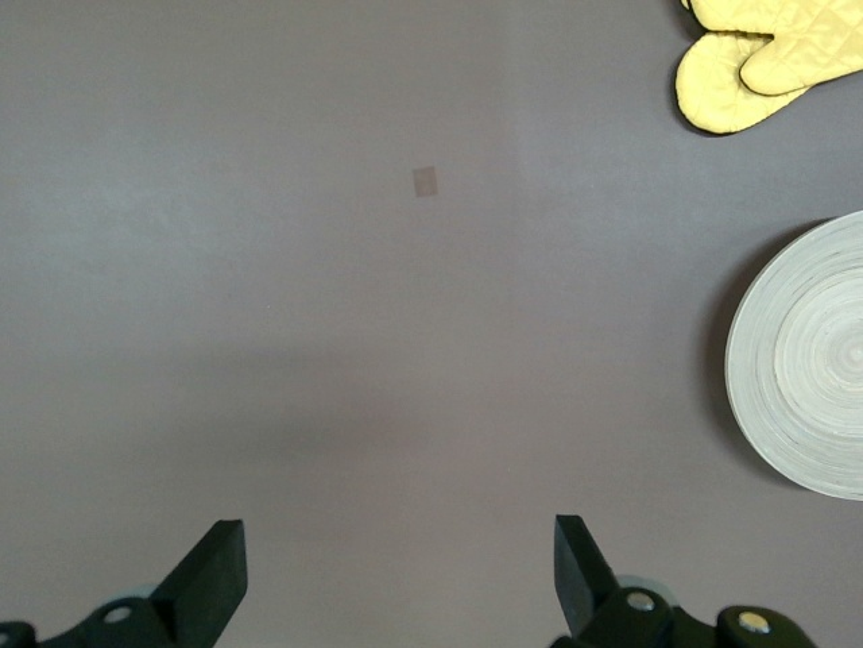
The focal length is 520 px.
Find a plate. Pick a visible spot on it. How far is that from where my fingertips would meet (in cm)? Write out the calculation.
Where the fingertips would meet: pixel (402, 527), depth ≈ 16.4 cm
Plate: pixel (796, 340), depth ≈ 53.9 cm
Ahead = object depth - fingertip depth = 53.9 - 16.4 = 37.5 cm
Right of the fingertips ≈ 38.6 cm
Down from the fingertips ≈ -5.1 cm
Straight-line distance = sqrt(ahead^2 + right^2 + down^2) = sqrt(37.5^2 + 38.6^2 + (-5.1)^2) = 54.1 cm
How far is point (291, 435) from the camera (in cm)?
60.2
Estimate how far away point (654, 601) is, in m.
0.103
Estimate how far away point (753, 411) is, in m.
0.542
